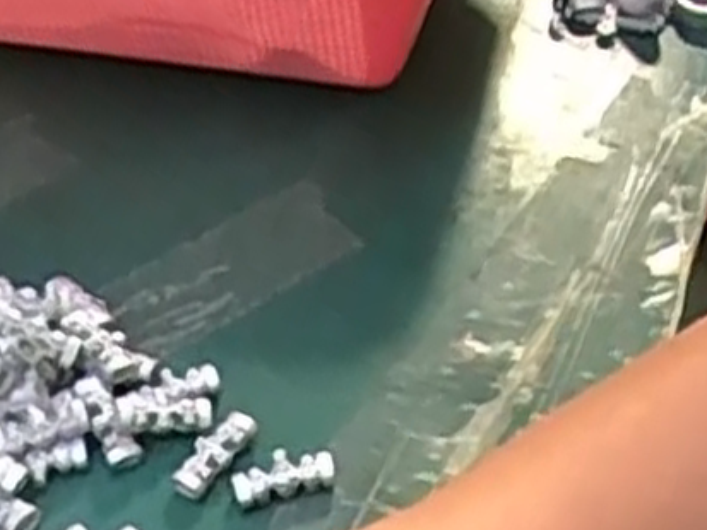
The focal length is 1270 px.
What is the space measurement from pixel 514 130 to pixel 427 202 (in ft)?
0.16

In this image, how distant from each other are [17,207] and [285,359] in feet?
0.43

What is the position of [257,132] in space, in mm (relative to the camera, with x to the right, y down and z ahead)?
(-39, -54, 512)

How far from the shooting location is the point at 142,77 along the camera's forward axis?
53.6cm

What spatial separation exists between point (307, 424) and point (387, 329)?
5.2cm

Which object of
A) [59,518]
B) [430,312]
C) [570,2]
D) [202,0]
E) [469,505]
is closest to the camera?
[469,505]

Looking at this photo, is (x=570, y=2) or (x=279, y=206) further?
(x=570, y=2)

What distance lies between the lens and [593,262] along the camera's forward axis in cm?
45.2

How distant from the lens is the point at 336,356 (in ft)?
1.37

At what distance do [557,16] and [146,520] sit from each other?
300 millimetres

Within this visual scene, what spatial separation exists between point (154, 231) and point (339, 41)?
10.2 cm

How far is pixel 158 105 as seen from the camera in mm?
524

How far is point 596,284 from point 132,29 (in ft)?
0.72

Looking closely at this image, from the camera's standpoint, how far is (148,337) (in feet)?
1.41

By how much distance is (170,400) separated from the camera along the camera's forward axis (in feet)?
1.31

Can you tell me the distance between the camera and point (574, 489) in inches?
11.85

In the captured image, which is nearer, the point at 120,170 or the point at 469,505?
the point at 469,505

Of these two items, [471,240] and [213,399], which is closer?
[213,399]

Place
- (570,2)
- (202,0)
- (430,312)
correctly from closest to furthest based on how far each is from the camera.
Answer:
1. (430,312)
2. (202,0)
3. (570,2)

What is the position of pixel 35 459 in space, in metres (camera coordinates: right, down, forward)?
(-0.096, 0.058, 0.387)

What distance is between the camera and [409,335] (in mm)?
430

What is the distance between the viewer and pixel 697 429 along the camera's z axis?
316mm

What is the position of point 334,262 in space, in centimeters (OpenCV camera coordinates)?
(-0.7, -0.1, 45.4)
